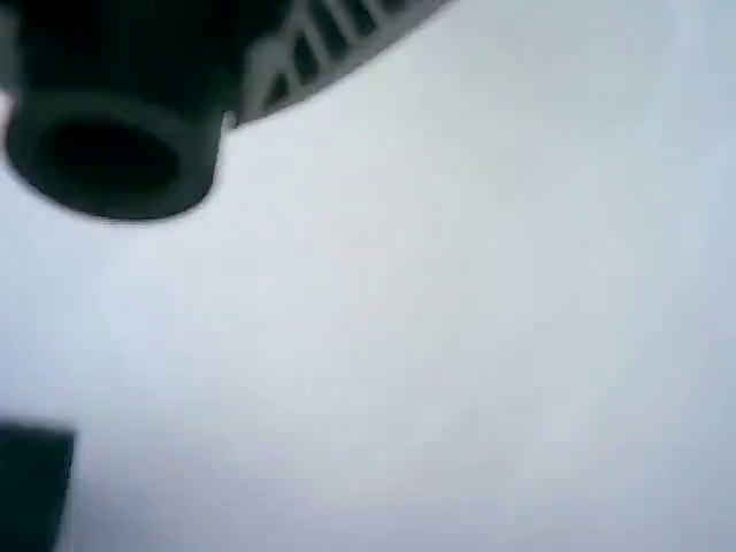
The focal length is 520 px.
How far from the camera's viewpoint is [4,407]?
22.2cm

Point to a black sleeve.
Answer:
[109, 151]

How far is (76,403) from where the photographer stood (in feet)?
0.73
